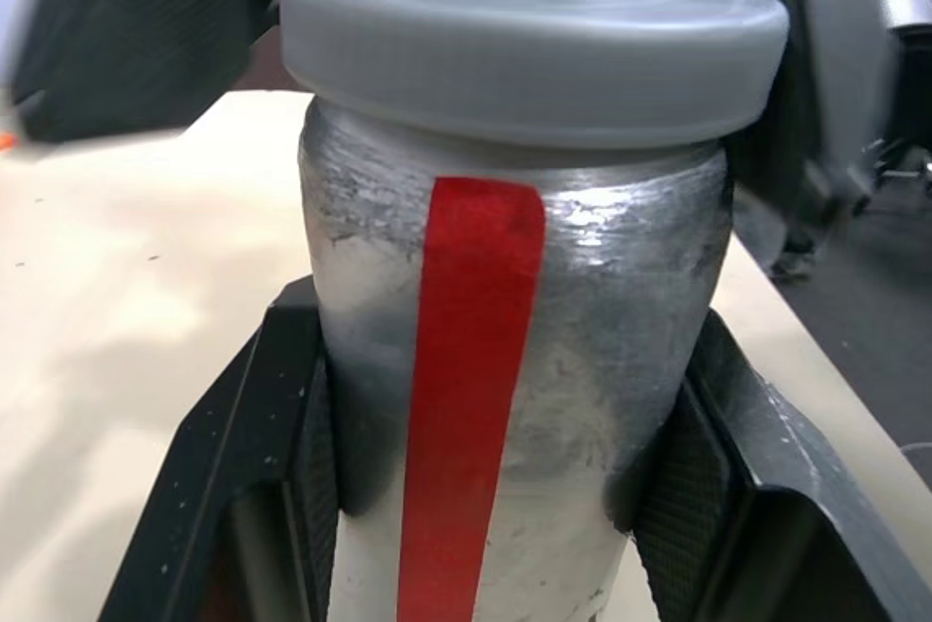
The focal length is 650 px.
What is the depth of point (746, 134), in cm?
7.1
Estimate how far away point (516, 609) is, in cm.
7.5
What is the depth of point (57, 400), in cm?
30.4
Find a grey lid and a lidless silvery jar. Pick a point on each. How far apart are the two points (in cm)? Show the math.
Grey lid: pixel (405, 49), depth: about 5.4 cm
Lidless silvery jar: pixel (576, 87), depth: about 5.2 cm
Difference in the image plane: about 1.4 cm
Depth difference = 5.4 - 5.2 = 0.2 cm
Total distance = sqrt(difference in the image plane^2 + depth difference^2) = sqrt(1.4^2 + 0.2^2) = 1.4 cm
